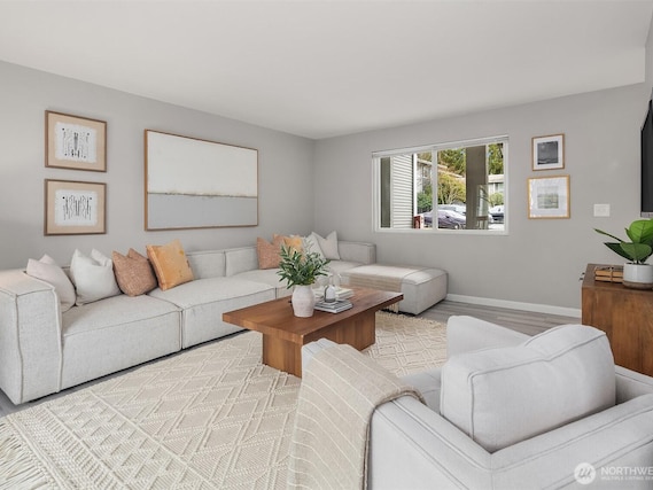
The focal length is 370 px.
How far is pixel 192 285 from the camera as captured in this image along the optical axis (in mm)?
3616

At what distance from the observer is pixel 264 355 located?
2.85 meters

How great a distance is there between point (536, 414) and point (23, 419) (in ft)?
8.40

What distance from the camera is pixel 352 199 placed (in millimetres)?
5857

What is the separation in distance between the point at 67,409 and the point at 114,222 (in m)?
2.05

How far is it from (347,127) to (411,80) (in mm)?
1945

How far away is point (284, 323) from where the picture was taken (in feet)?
8.33

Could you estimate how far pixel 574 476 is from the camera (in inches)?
27.4

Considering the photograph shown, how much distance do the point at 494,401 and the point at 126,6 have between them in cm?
278

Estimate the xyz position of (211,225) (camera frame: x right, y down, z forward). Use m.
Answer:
(-1.44, -0.24, 4.60)

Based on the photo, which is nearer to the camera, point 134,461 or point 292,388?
point 134,461

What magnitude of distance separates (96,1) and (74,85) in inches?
59.7

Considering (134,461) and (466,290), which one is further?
(466,290)

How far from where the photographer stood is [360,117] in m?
4.86

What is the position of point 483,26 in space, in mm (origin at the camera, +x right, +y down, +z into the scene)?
(1068, -1486, 2585)

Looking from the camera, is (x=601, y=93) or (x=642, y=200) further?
(x=601, y=93)

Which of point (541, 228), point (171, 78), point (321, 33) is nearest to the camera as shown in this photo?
point (321, 33)

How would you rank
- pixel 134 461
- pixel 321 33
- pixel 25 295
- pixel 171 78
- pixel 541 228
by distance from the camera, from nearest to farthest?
pixel 134 461 → pixel 25 295 → pixel 321 33 → pixel 171 78 → pixel 541 228

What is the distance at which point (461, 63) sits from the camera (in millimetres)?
3184

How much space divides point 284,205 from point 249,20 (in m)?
3.41

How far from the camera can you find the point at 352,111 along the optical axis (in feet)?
15.0

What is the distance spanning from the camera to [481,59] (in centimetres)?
310

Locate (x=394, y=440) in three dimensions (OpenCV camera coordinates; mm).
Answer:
(147, 428, 824)
